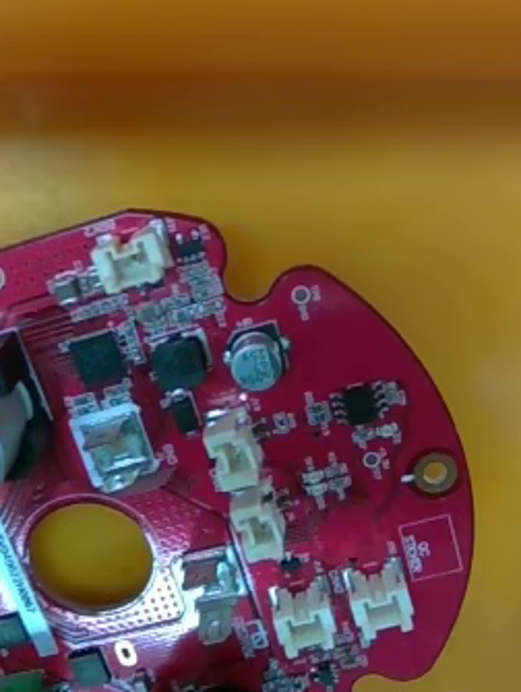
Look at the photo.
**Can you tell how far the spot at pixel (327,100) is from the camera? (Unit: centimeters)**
I'd estimate 11.1 cm.

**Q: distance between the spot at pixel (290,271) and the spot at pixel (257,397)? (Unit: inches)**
Somewhere around 0.7 in.

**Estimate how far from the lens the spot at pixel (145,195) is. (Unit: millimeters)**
Maybe 110 mm.

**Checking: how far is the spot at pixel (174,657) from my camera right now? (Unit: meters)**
It's about 0.121 m away.

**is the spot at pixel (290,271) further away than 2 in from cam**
yep

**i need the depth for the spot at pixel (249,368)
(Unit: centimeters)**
Its depth is about 10.6 cm.

